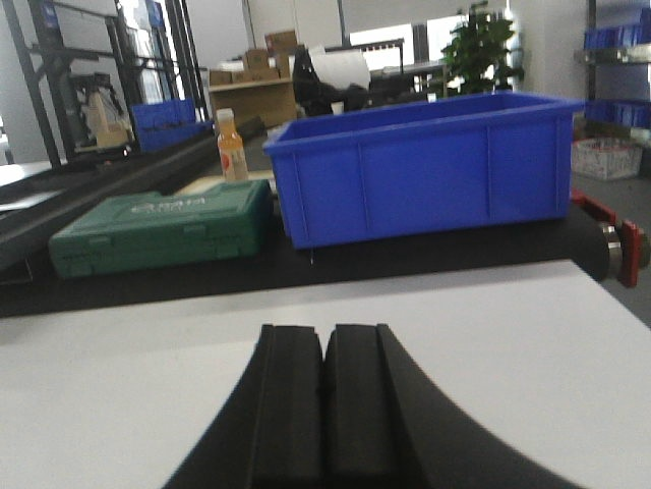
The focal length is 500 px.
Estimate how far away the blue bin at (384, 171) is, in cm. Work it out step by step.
True span ≈ 43.5 cm
Edges: (277, 184), (570, 150)
Apparent span = √((570 − 277)² + (184 − 150)²) = 295 px
Depth = focal length × true span ÷ apparent span = 500 × 43.5 ÷ 295 = 73.7 cm
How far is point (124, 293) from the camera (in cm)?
80.8
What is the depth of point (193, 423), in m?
0.495
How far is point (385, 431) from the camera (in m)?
0.085
